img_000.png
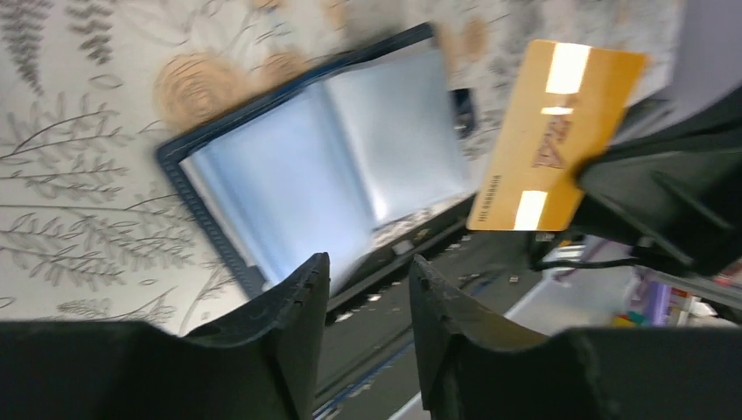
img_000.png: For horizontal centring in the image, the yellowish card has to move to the left.
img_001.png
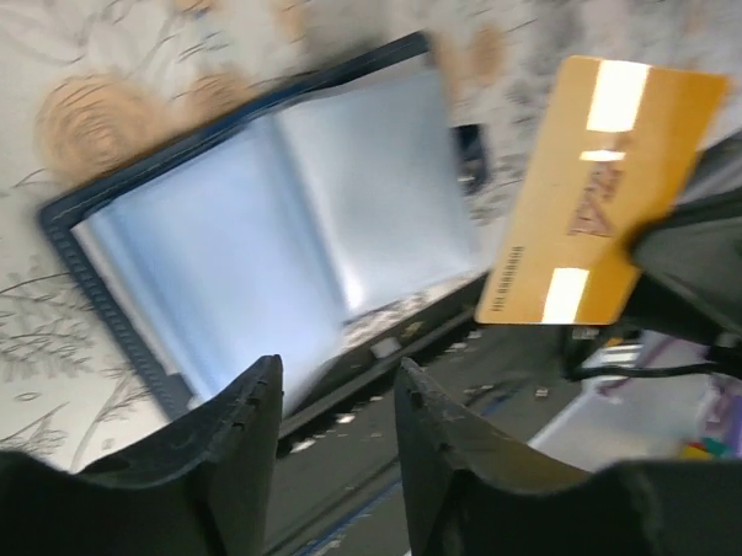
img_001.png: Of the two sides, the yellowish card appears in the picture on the right.
